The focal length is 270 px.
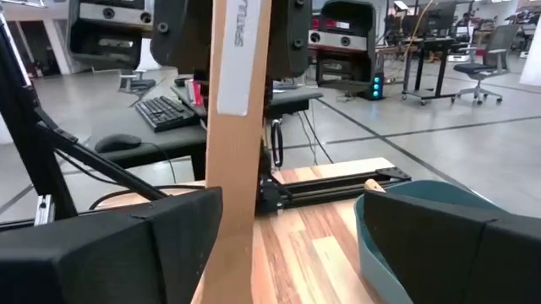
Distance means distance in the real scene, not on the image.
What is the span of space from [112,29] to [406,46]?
5078 mm

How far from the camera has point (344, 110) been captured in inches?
171.15

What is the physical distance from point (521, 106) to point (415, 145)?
233.0cm

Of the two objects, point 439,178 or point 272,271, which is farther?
point 439,178

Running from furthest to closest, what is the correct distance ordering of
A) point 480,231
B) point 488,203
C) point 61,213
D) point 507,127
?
point 507,127 > point 61,213 > point 488,203 > point 480,231

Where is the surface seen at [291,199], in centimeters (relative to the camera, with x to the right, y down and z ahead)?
(4.5, 10.2, 60.5)

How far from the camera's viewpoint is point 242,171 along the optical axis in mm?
112

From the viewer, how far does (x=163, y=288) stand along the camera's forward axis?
0.211ft

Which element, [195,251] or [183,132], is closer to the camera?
[195,251]

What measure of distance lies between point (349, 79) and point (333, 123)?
12.257 ft

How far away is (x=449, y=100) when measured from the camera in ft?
14.739

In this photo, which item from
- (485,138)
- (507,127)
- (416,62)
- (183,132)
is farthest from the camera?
(416,62)

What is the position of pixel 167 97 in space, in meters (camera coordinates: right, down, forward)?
(-0.471, -0.256, 1.256)

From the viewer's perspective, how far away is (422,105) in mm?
4334

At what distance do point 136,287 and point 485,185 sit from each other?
2.804 m

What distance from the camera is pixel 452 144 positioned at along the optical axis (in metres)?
2.958

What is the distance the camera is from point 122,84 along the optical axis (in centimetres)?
461.0

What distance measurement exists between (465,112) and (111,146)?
4488mm

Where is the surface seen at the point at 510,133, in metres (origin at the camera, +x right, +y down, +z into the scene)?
(2.773, -0.225, 3.152)

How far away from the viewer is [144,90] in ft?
15.250

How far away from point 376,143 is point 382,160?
2.482 metres

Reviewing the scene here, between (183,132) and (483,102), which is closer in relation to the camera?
(183,132)

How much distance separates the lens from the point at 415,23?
13.655 ft
